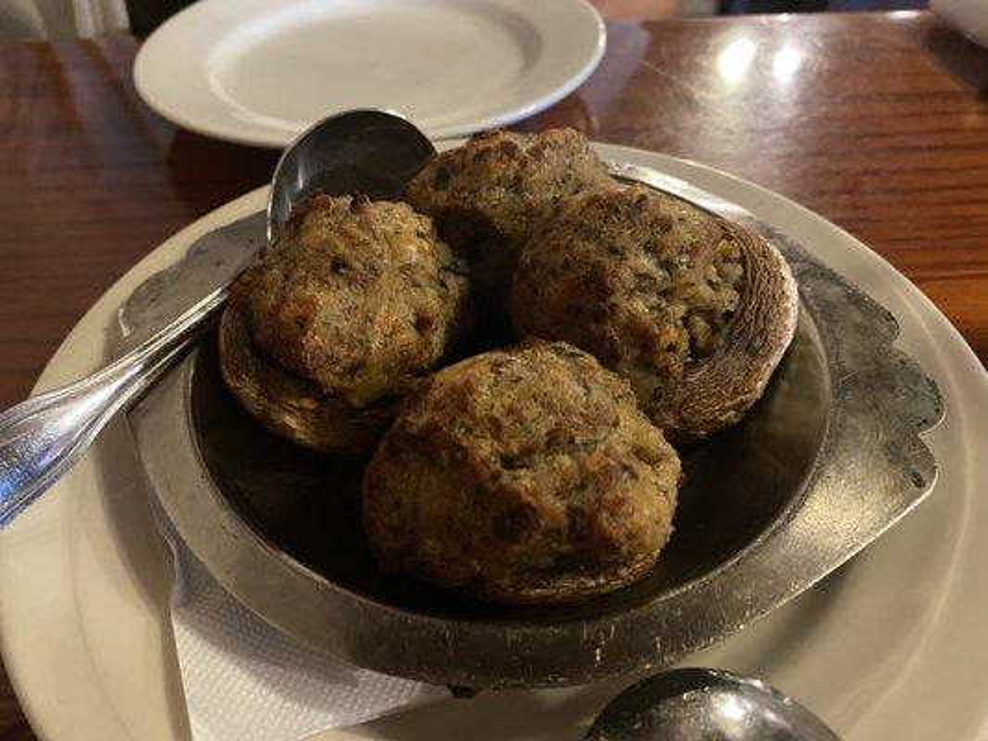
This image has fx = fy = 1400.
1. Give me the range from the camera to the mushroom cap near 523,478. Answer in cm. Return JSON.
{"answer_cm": 24.8}
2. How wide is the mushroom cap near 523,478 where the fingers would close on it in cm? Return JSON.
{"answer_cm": 5.7}
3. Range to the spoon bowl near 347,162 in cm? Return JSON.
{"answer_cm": 37.4}
